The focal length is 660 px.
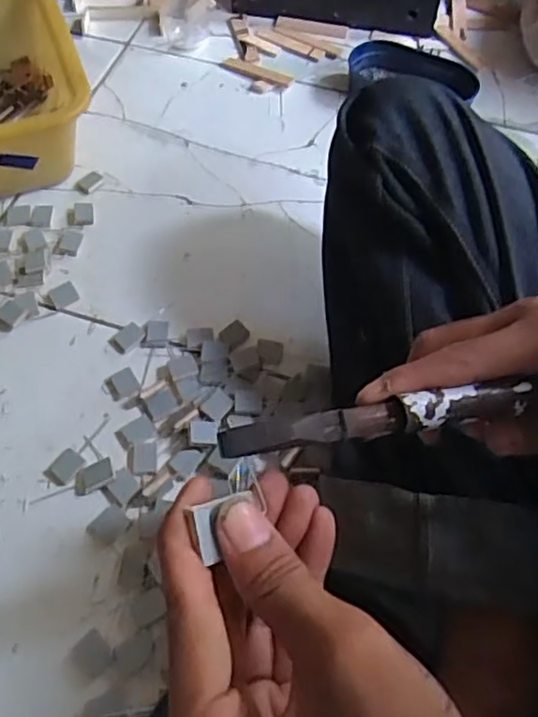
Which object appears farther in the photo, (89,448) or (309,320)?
(309,320)

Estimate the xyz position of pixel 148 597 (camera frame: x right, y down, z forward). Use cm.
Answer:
(-8.6, 16.6, 50.4)

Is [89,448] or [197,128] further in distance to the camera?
[197,128]

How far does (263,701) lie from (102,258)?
0.484m

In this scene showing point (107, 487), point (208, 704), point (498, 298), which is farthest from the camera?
point (107, 487)

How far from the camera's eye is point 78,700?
1.574 feet

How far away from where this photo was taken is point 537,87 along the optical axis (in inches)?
30.42

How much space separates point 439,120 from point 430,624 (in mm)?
338

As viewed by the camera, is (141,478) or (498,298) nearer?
(498,298)

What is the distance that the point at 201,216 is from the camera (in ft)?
2.238

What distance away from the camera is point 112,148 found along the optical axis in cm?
70.9

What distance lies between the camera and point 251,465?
1.807 feet

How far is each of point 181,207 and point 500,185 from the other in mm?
344

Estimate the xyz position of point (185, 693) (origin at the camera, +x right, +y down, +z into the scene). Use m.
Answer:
(-0.025, 0.095, 0.211)

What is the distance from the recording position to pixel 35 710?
476mm

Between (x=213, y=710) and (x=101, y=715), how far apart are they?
311 mm

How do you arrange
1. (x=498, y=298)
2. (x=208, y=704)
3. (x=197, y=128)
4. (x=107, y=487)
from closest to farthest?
(x=208, y=704)
(x=498, y=298)
(x=107, y=487)
(x=197, y=128)

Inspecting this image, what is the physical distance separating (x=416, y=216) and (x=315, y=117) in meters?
0.349

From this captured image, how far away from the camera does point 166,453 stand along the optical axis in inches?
21.91

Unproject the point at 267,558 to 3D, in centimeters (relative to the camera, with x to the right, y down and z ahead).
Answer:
(-0.1, 6.4, 23.2)

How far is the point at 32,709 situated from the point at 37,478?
0.505ft

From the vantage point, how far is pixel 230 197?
697 mm

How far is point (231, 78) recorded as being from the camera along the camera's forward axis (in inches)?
30.73
